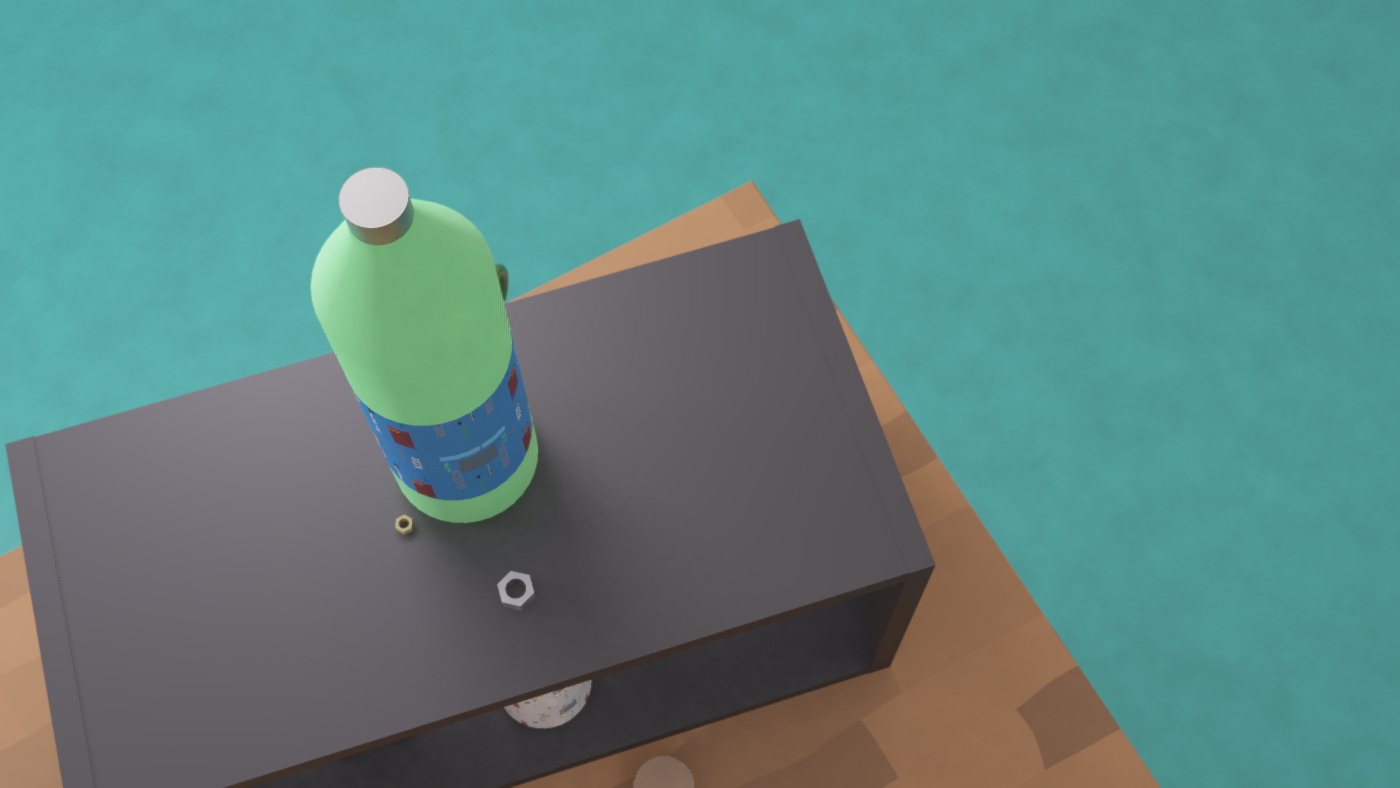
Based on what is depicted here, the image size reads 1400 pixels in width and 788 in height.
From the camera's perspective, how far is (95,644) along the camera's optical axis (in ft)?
3.147

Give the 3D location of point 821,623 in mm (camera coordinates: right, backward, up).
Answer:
(88, -1204, -167)

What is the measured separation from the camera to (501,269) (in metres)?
1.263

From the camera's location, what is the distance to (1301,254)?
6.976 ft

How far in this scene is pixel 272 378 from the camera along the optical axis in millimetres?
1026

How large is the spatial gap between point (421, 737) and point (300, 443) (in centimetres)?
27.2

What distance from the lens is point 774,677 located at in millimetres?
1189

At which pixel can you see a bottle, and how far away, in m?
[427, 348], 0.773 m

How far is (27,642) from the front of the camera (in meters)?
1.215

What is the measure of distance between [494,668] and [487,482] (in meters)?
0.109

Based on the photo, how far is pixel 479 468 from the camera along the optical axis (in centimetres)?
91.7

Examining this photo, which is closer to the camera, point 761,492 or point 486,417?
point 486,417

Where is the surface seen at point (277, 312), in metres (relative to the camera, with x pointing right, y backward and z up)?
(-0.534, -2.091, 0.103)

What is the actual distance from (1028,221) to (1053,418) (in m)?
0.276

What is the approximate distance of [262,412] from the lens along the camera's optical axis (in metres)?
1.017

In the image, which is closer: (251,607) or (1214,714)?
(251,607)

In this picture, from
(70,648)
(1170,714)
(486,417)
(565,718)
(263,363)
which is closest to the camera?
(486,417)

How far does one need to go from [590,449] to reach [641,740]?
26.8cm
